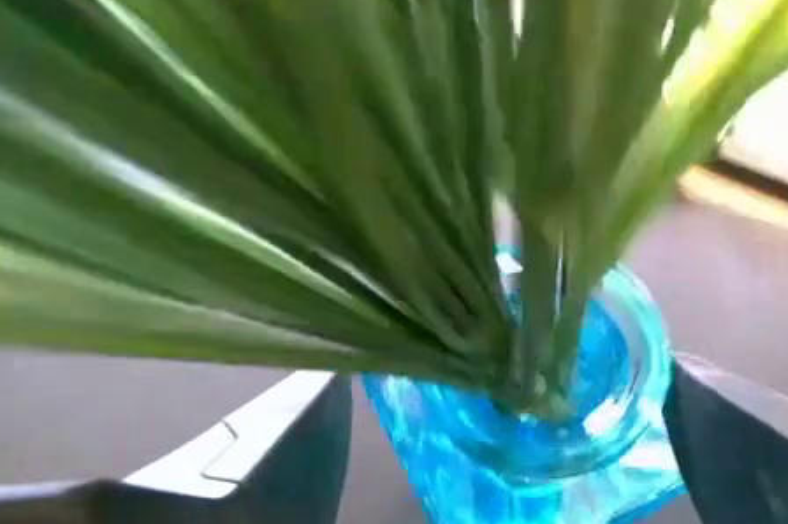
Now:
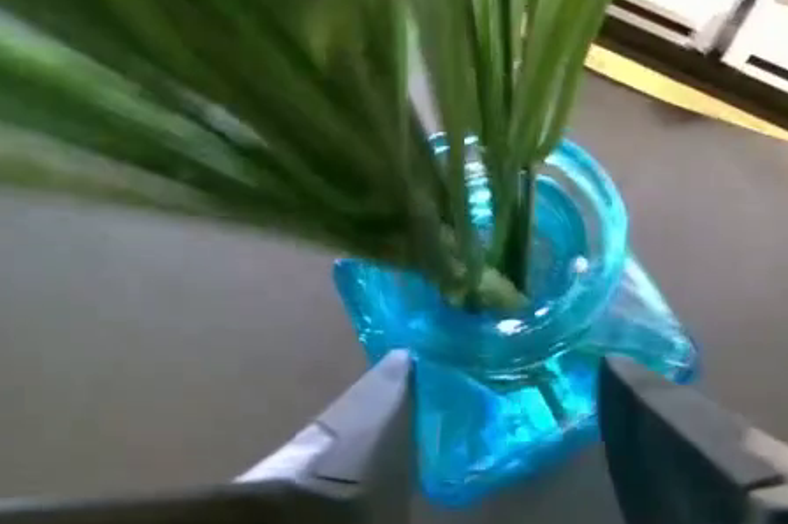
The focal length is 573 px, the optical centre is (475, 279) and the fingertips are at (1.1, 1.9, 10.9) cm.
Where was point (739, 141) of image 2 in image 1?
[733, 225]
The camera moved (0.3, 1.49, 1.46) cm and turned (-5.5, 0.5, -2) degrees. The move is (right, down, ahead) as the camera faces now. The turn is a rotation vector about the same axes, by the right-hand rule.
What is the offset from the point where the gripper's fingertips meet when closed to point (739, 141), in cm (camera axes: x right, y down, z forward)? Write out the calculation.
Match in image 1: (733, 225)
Lens distortion: small
Without the rotation = (733, 225) rotated by (5.5, -0.5, 2) degrees = (733, 178)
Shift in y = 178 - 141 = 37 px
Pixels from centre = 178 - 279 = -101 px
Depth = (focal length × move down - pixels from centre × move ahead) / shift = (573 × 1.49 - (-101) × 1.46) / 37 = (853.77 - (-147.46)) / 37 = 1001.23 / 37 = 27.1 cm
Right of the camera = (x - centre x) × depth / focal length = (739 - 475) × 27.1 / 573 = 12.5 cm
Down from the camera = (y - centre y) × depth / focal length = (141 - 279) × 27.1 / 573 = -6.5 cm
Offset = (right, down, depth) - fingertips = (12.5, -6.5, 27.1) - (1.1, 1.9, 10.9) = (11.4, -8.4, 16.2) cm
Is that point where the fingertips would close? no
